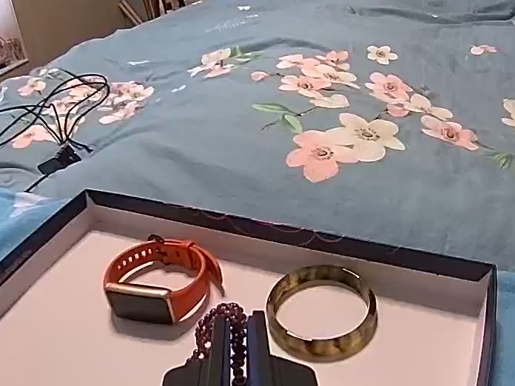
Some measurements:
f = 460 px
> What's the depth to the shallow white-lined tray? In cm, please. Format: JSON
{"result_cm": 24.5}
> Estimate the orange-strapped smartwatch's real width, not how big it looks in the image. In cm, please. Format: JSON
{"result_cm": 6.7}
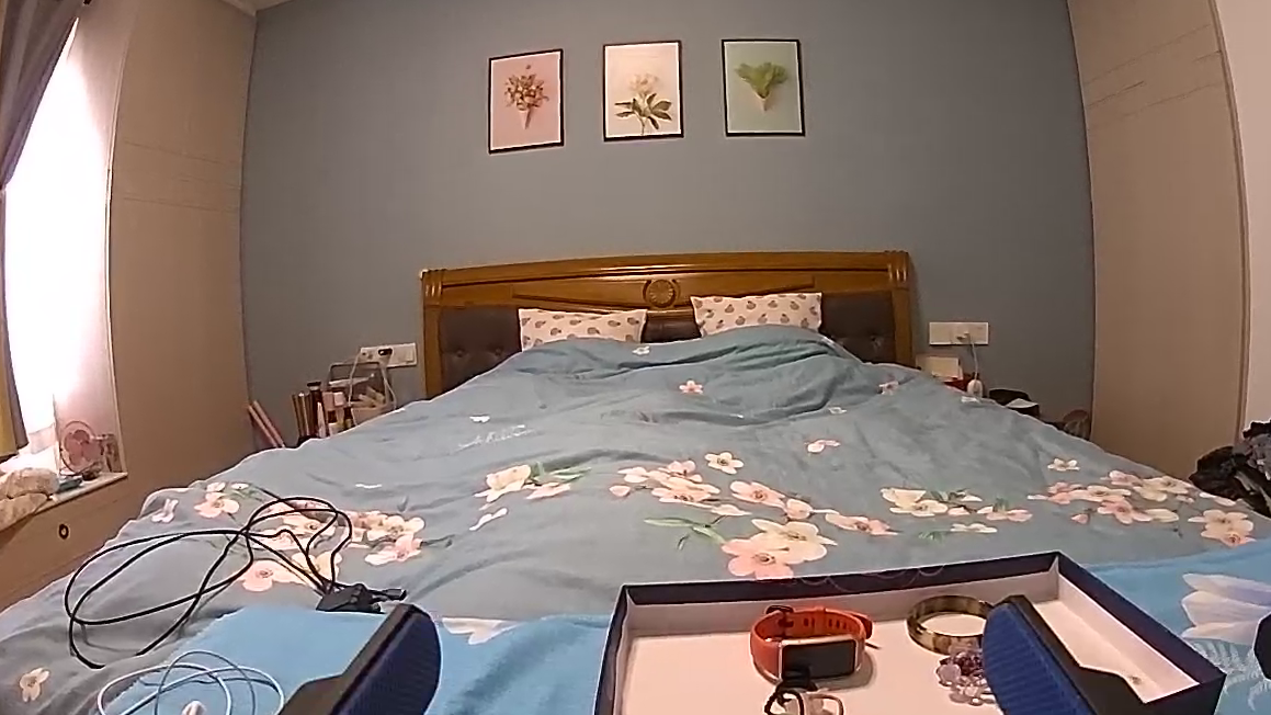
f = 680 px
> What's the depth to the orange-strapped watch? In cm, please. Format: JSON
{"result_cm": 34.1}
> Estimate the orange-strapped watch's real width, not how big it looks in the image. In cm, please. Format: JSON
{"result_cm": 6.3}
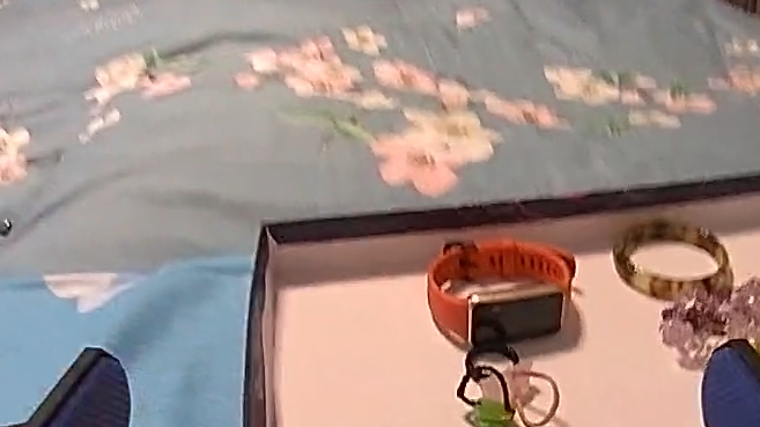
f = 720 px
> What's the depth to the orange-strapped watch? In cm, please. Format: JSON
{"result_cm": 29.3}
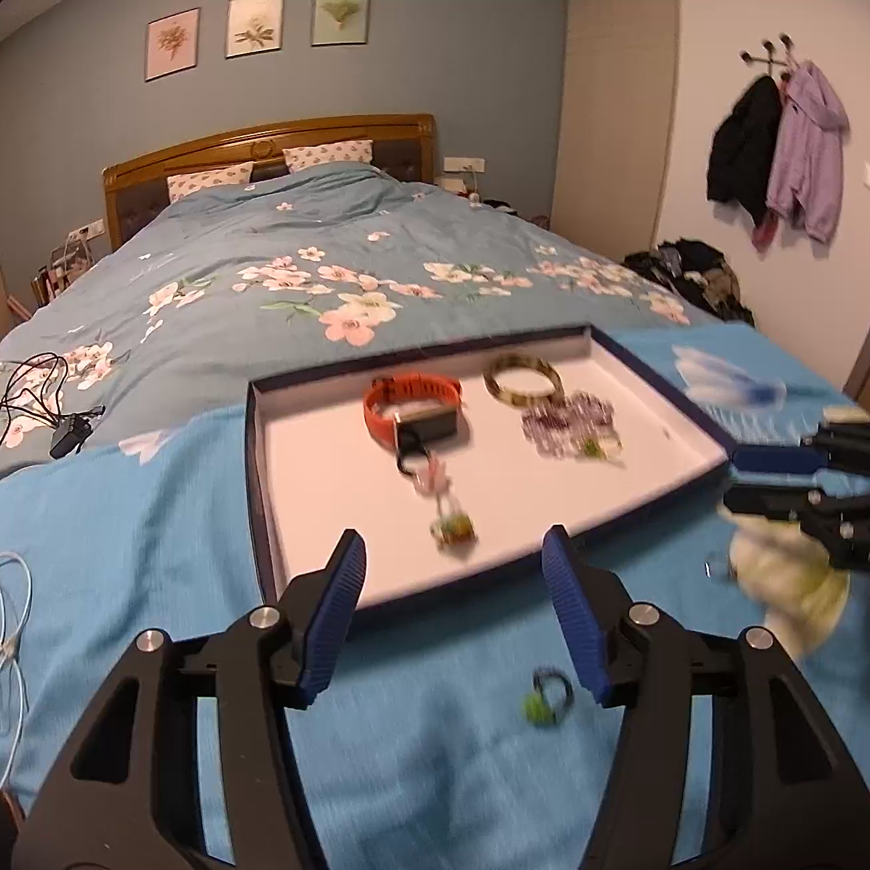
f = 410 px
> What's the depth to the headboard? In cm, please. Format: JSON
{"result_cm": 183.8}
